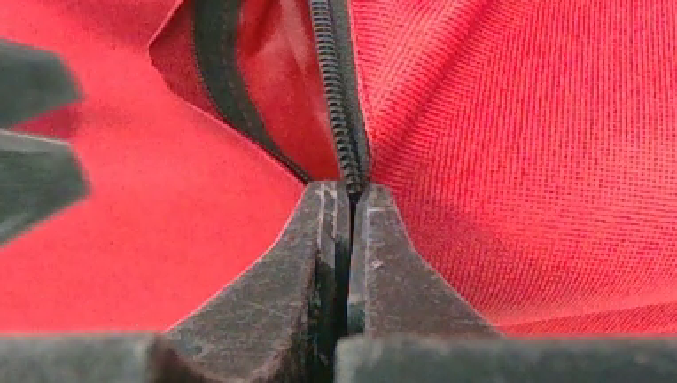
(1) Need to know if pixel 233,364 is further from the camera than pixel 213,139. Write 1 for yes and 0 for no.
Solution: 0
(2) Need to know if pixel 481,192 is further from the camera than pixel 197,155. Write 1 for yes and 0 for no.
Solution: 0
(3) Need to know if pixel 140,288 is further from the camera than pixel 640,70. Write 1 for yes and 0 for no.
Solution: 1
(4) Let me know the depth of pixel 578,31.
Solution: Around 0.169 m
(5) Could you work out the distance between pixel 213,139 and pixel 578,31?
Solution: Around 0.136 m
